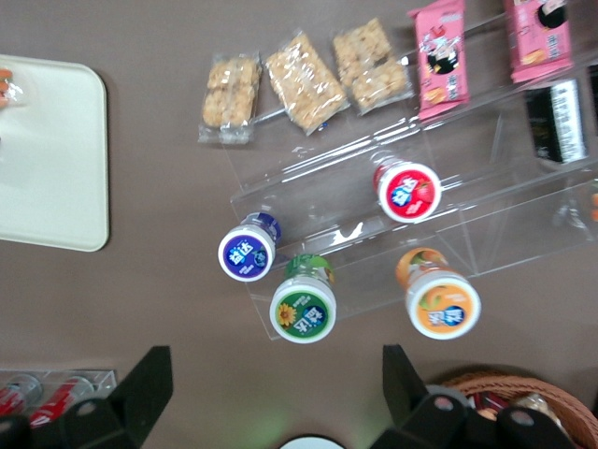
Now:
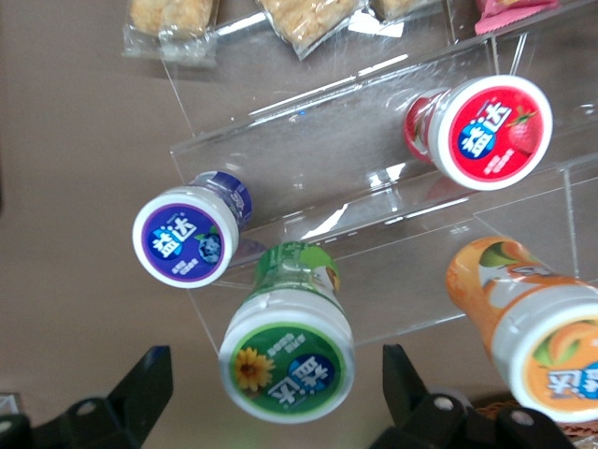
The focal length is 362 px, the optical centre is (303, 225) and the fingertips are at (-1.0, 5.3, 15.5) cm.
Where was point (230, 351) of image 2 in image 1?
[275, 305]
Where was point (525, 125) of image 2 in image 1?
[426, 188]
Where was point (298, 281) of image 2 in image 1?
[308, 273]
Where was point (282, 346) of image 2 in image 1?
[300, 302]
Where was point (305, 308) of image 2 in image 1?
[310, 284]
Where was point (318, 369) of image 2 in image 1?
[317, 313]
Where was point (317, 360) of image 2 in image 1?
[316, 309]
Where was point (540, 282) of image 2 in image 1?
[428, 270]
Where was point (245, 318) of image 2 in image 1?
[281, 289]
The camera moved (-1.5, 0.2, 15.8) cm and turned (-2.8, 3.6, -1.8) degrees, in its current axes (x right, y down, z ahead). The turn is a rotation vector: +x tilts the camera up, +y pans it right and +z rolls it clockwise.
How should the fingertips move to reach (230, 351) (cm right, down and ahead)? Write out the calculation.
In image 1: (275, 305)
Lens distortion: small
With the camera's turn undone = (275, 305) rotated by (2.8, -3.6, 1.8) degrees = (250, 286)
Disparity in y = 286 - 351 = -65 px
Pixels from centre = 286 - 225 = 61 px
Depth = (focal length · move down - pixels from centre · move ahead) / disparity = (362 · 0.2 - 61 · 15.8) / (-65) = (72.4 - 963.8) / (-65) = -891.4 / (-65) = 13.7 cm
Right of the camera = (x - centre x) · depth / focal length = (230 - 303) · 13.7 / 362 = -2.8 cm
Down from the camera = (y - centre y) · depth / focal length = (351 - 225) · 13.7 / 362 = 4.8 cm
From the fingertips = (right, down, depth) - fingertips = (-2.8, 4.8, 13.7) - (-1.0, 5.3, 15.5) = (-1.8, -0.5, -1.8) cm
Between the fingers? yes
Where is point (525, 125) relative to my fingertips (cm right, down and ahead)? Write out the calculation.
In image 1: (426, 188)
Lens distortion: small
With the camera's turn undone = (426, 188) rotated by (2.8, -3.6, 1.8) degrees = (403, 174)
Disparity in x = 403 - 525 = -122 px
Pixels from centre = 403 - 303 = 100 px
Depth = (focal length · move right - pixels from centre · move ahead) / disparity = (362 · (-1.5) - 100 · 15.8) / (-122) = (-543 - 1580) / (-122) = -2123 / (-122) = 17.4 cm
Right of the camera = (x - centre x) · depth / focal length = (525 - 303) · 17.4 / 362 = 10.7 cm
Down from the camera = (y - centre y) · depth / focal length = (125 - 225) · 17.4 / 362 = -4.8 cm
From the fingertips = (right, down, depth) - fingertips = (10.7, -4.8, 17.4) - (-1.0, 5.3, 15.5) = (11.7, -10.1, 1.9) cm
Between the fingers? no
